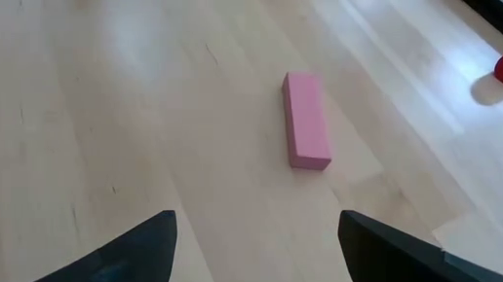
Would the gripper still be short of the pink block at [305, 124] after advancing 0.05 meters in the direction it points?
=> Yep.
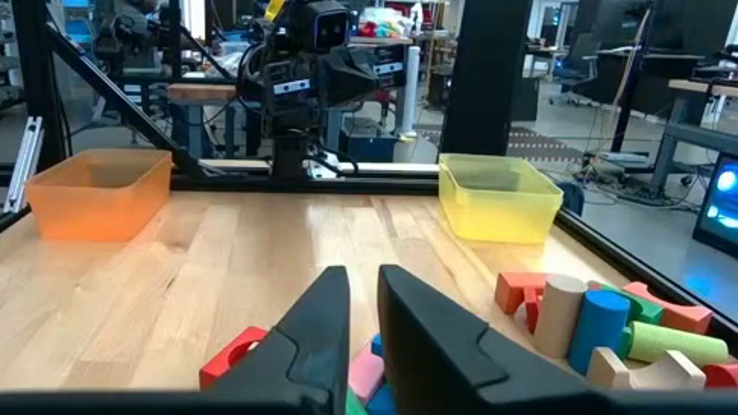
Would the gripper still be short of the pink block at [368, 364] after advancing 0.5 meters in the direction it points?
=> Nope.
